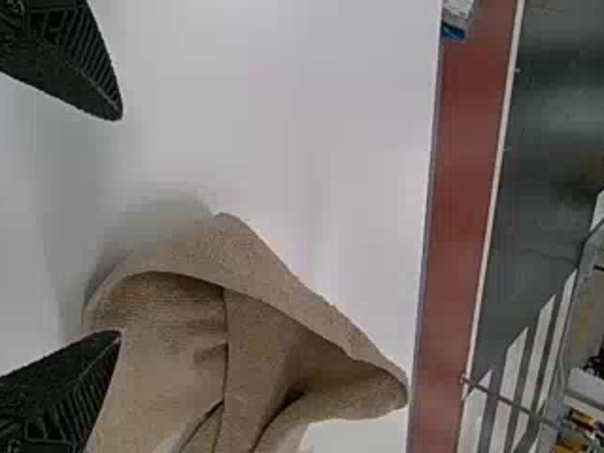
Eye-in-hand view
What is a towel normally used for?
Drying or wiping things
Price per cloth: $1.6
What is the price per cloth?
The price per cloth is $1.6.
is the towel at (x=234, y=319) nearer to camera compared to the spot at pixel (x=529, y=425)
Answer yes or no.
Yes.
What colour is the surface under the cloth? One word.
White
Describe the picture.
A crumpled tan cloth lies on a white surface near two black gripper fingers, with a reddish-brown strip and a cluttered room to the right.
